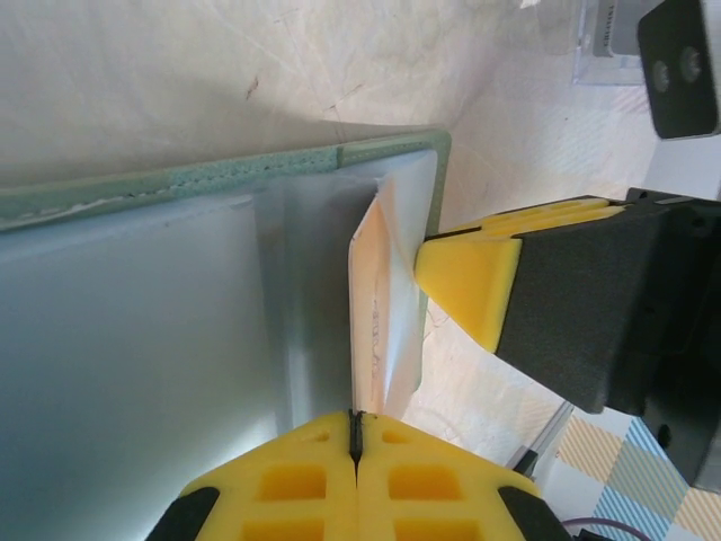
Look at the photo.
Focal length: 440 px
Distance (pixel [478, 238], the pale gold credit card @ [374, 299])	4 centimetres
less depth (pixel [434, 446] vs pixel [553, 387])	pixel [434, 446]
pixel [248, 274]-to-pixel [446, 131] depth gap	5 centimetres
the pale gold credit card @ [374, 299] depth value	13 centimetres
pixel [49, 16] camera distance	6 centimetres
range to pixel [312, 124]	10 centimetres
